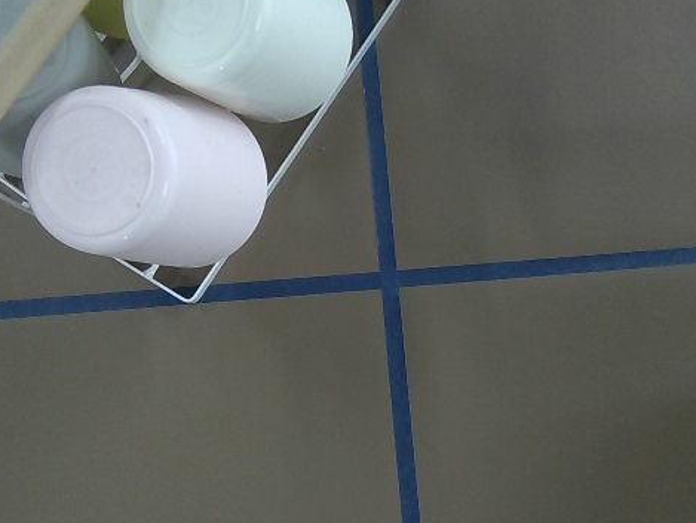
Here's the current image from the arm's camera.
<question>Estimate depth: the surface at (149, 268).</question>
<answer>Approx. 39 centimetres.</answer>
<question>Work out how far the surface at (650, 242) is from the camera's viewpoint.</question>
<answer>Approx. 40 centimetres.</answer>
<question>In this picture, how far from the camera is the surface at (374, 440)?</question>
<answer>Approx. 38 centimetres.</answer>
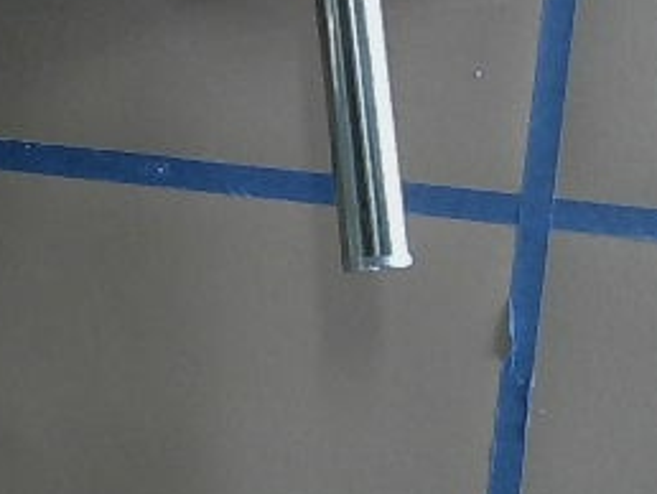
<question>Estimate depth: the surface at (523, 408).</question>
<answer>Approx. 38 centimetres.</answer>
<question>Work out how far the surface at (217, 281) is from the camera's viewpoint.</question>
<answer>Approx. 37 centimetres.</answer>
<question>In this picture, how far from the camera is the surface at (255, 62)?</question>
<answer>Approx. 37 centimetres.</answer>
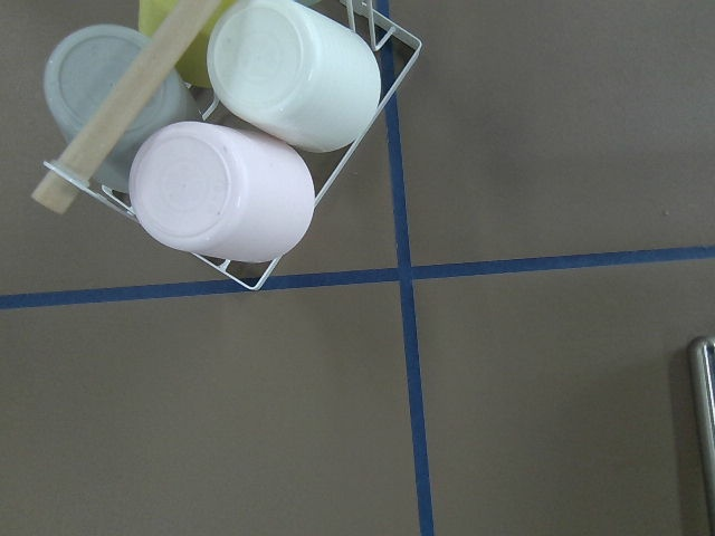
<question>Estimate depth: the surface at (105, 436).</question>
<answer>Approx. 37 centimetres.</answer>
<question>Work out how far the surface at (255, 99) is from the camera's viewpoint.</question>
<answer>Approx. 24 centimetres.</answer>
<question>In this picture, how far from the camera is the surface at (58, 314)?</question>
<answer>Approx. 38 centimetres.</answer>
